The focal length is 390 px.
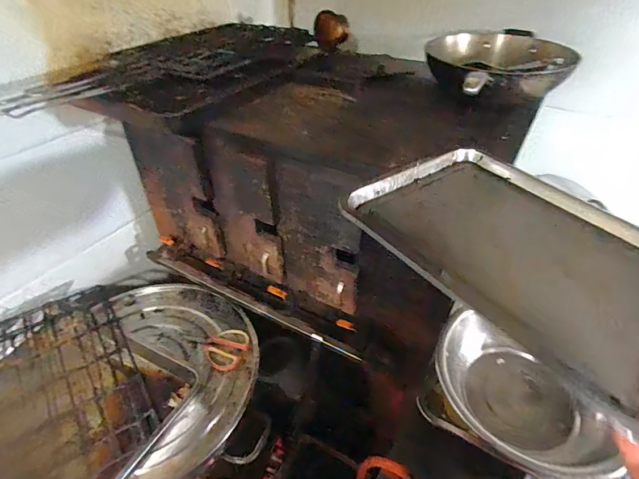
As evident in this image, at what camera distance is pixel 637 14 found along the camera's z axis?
109.3 centimetres

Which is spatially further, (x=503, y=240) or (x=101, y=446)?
(x=101, y=446)

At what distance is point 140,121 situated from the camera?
101.0 cm

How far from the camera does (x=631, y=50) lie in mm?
1137

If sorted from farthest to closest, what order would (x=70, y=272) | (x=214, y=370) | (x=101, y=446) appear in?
(x=70, y=272), (x=214, y=370), (x=101, y=446)

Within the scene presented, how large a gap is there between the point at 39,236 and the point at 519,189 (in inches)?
42.50

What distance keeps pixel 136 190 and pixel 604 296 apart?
113.5 centimetres

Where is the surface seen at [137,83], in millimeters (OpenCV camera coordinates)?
(-431, -370, 921)

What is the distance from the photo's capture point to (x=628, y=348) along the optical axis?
1.189ft

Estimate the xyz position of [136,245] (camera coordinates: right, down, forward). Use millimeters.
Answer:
(-582, 19, 1233)

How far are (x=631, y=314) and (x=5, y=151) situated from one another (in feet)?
3.747

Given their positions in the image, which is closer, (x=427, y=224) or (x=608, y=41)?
(x=427, y=224)

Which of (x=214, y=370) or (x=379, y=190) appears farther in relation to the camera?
(x=214, y=370)

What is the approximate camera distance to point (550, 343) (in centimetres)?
37.0

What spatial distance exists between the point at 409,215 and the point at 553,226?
184 millimetres

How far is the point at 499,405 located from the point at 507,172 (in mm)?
371

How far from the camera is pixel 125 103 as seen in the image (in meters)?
0.950

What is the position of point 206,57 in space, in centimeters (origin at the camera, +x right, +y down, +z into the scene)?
(-26.5, -43.1, 91.6)

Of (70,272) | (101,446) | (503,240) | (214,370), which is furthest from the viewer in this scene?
(70,272)

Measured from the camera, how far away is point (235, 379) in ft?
2.834

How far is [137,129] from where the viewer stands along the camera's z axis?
1028mm

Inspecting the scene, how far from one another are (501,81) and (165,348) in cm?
95.3

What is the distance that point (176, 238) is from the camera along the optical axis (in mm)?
1147
